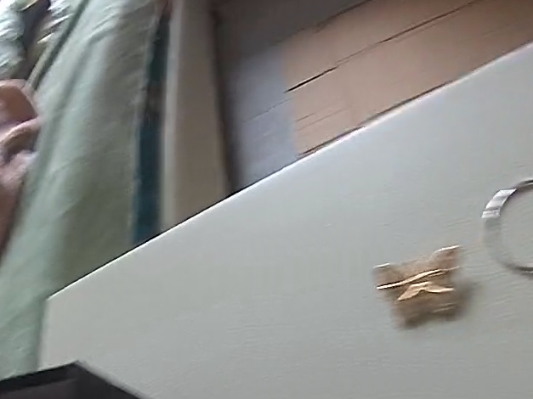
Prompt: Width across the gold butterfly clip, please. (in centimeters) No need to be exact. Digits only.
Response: 4

